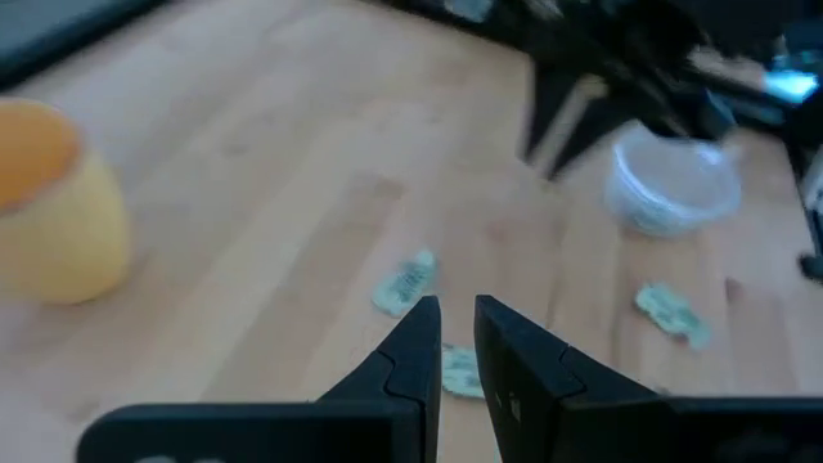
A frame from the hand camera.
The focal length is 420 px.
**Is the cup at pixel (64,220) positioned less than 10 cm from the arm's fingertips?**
no

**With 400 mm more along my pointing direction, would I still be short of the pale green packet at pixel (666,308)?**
no

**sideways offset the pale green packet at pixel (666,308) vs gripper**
0.185 m to the right, more or less.

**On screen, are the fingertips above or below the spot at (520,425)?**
In the picture, the fingertips are above the spot at (520,425).

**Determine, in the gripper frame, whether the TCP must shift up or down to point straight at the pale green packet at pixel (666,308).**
Move down.

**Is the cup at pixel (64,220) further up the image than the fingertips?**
Yes.

